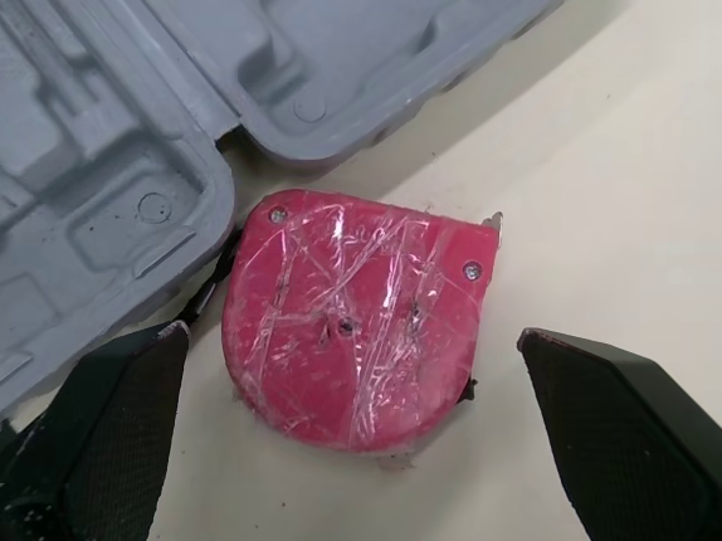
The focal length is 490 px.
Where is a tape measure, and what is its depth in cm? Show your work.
Pixel: (357, 321)
Endpoints: (222, 306), (476, 339)
Size in pixels = sqrt((476 - 222)^2 + (339 - 306)^2) = 256 px
Actual size: about 5.7 cm
Depth = focal length * actual size / size in pixels = 490 * 5.7 / 256 = 10.9 cm
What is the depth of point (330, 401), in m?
0.106
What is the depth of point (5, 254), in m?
0.118
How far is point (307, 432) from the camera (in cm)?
10.6
